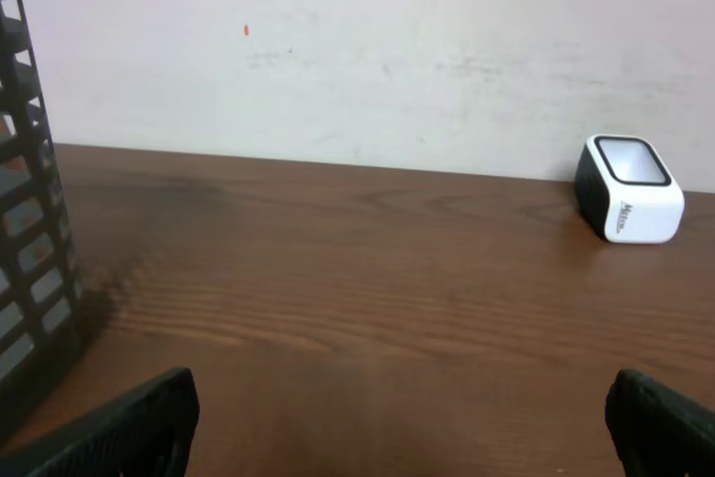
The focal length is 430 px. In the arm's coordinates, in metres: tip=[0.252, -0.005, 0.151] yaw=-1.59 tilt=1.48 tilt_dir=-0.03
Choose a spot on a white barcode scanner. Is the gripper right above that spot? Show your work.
White barcode scanner: at (629, 194)
Where the gripper would land: below the picture
Gap right in the picture: about 0.254 m
Gap up in the picture: about 0.353 m
Picture right, in the arm's axes = (cos(yaw), sin(yaw)) = (cos(-1.59), sin(-1.59)) = (-0.019, -1.000)
Picture up, in the arm's axes = (-sin(yaw), cos(yaw)) = (1.000, -0.019)
Move = gap right * picture right + gap up * picture up = 0.254 * (-0.019, -1.000) + 0.353 * (1.000, -0.019) = (0.348, -0.261) m
New position = tip + move = (0.252, -0.005) + (0.348, -0.261) = (0.600, -0.266) m
Length of the move = sqrt(0.348^2 + (-0.261)^2) = 0.435 m
Lined up (within 0.02 m)? 0.435 >= 0.02, so no
